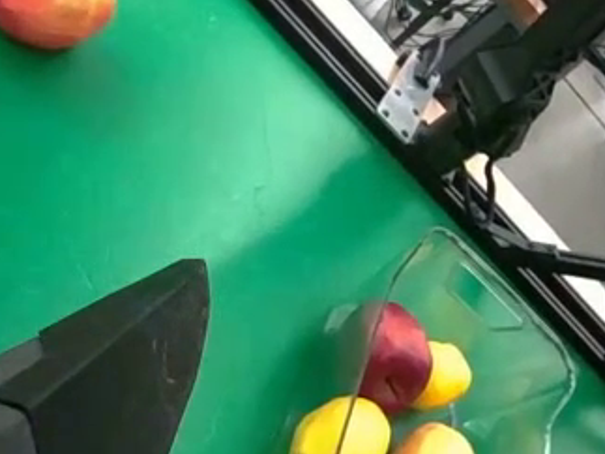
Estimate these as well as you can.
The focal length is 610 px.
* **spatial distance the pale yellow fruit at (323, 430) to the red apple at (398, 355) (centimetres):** 7.0
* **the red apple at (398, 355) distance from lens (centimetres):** 40.0
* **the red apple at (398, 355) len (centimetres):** 7.2
